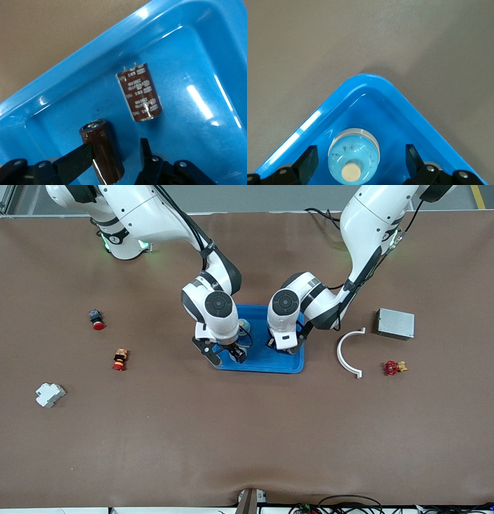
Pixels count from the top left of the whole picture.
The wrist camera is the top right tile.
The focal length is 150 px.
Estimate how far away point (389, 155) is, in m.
0.198
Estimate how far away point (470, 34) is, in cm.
18.3
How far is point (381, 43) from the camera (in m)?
0.184
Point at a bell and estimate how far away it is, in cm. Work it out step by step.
Position in the image: (353, 155)
Edge pixels: (327, 159), (378, 159)
Size in the image = 378 - 327 = 51 px
Physical size ≈ 5.5 cm
Distance from the camera = focal length × physical size / size in the image = 150 × 5.5 / 51 = 16.2 cm
